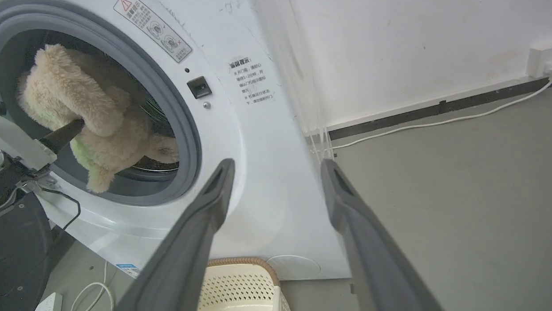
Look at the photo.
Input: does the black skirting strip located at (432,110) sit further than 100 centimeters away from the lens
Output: No.
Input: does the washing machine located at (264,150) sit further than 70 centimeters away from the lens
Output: No.
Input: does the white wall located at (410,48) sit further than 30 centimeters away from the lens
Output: Yes.
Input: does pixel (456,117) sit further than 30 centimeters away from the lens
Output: Yes.
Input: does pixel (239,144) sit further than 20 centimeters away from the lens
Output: Yes.
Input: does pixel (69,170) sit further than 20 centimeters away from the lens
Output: Yes.
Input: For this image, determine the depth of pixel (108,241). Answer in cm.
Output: Around 48.8 centimeters.
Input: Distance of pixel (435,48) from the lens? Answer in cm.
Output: Around 64.3 centimeters.
